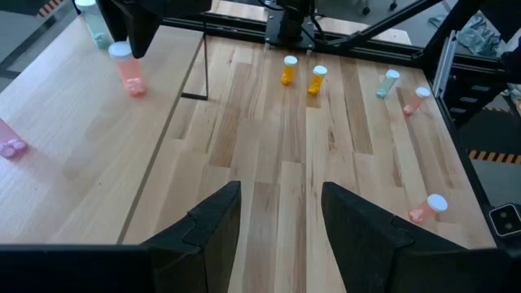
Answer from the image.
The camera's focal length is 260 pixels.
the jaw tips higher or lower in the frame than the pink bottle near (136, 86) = lower
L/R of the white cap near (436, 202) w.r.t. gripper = right
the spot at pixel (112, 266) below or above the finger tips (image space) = below
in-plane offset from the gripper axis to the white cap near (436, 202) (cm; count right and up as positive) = 25.1, -15.4
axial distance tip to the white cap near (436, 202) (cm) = 24.6
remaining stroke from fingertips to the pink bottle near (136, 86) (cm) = 24.1
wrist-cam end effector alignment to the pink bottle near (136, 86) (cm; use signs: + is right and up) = -17.0, 1.6
